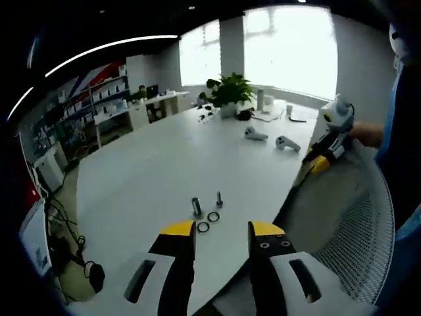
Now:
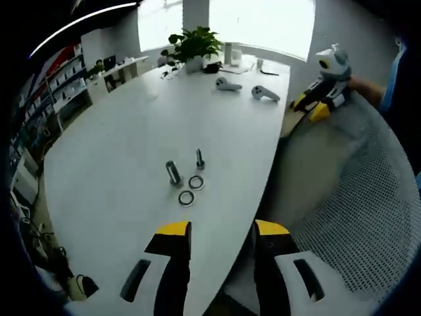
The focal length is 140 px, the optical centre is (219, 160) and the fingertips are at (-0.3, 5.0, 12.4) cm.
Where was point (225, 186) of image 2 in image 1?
[236, 223]
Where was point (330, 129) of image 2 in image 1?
[334, 179]
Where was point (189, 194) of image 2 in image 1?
[206, 225]
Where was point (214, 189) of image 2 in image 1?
[227, 224]
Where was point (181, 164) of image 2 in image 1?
[203, 201]
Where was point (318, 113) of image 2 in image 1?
[320, 166]
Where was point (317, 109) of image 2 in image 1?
[319, 163]
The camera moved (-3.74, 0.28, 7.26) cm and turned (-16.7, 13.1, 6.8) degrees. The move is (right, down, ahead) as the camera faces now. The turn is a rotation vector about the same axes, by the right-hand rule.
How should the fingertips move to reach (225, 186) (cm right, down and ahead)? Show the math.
In image 1: (236, 223)
Lens distortion: too large to triangulate
Depth by eye ≈ 29.5 cm
Right of the camera = (x - centre x) * depth / focal length = (225 - 219) * 29.5 / 140 = 1.3 cm
Down from the camera = (y - centre y) * depth / focal length = (186 - 160) * 29.5 / 140 = 5.5 cm
From the fingertips = (right, down, depth) - fingertips = (1.3, 5.5, 29.5) - (-0.3, 5.0, 12.4) = (1.6, 0.5, 17.1) cm
Would closing now pinch that exact spot? no
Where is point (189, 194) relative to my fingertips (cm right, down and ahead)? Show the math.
In image 1: (206, 225)
Lens distortion: small
Corrected for the turn = (206, 225) rotated by (16.7, -13.1, -6.8) degrees = (180, 185)
Shift in x = 180 - 189 = -9 px, too small to triangulate
Depth by eye ≈ 28.1 cm
Right of the camera ≈ -6.2 cm
Down from the camera ≈ 7.1 cm
From the fingertips = (right, down, depth) - fingertips = (-6.2, 7.1, 28.1) - (-0.3, 5.0, 12.4) = (-5.9, 2.1, 15.7) cm
Would closing now pinch that exact spot? no
